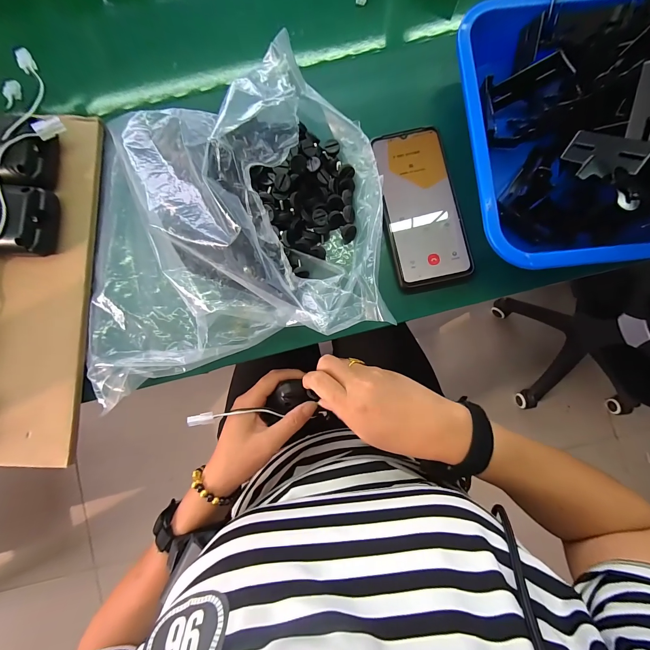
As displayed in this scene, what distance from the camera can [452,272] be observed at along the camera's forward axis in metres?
0.31

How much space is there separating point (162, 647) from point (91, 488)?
4.024 feet

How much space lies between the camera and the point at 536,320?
100.2 centimetres

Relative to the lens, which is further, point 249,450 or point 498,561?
point 249,450

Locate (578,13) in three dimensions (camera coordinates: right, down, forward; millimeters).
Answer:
(242, -297, 293)

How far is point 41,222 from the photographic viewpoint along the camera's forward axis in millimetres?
291

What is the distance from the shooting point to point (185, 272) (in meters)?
0.27

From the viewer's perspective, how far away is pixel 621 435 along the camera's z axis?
102.6 cm

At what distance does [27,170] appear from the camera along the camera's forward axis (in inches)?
11.38

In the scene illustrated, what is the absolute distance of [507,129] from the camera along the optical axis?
12.79 inches

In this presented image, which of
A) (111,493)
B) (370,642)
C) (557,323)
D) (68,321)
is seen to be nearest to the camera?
(370,642)

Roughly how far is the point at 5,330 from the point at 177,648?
1.045 feet

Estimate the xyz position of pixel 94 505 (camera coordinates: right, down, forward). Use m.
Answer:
(-0.816, 0.637, 1.084)

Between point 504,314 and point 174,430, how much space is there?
1.36 metres

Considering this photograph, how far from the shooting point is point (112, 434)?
1123 mm

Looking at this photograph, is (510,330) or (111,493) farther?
(111,493)

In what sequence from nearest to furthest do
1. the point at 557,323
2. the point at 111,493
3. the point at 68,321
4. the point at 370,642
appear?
the point at 370,642
the point at 68,321
the point at 557,323
the point at 111,493

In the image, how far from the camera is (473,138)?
28.2 cm

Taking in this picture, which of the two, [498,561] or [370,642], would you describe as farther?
[498,561]

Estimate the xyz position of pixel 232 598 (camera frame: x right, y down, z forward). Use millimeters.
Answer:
(-59, 173, 194)

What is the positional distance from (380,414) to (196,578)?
17.8 centimetres

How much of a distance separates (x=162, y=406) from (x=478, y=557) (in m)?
1.33

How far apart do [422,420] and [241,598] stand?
17.7 cm
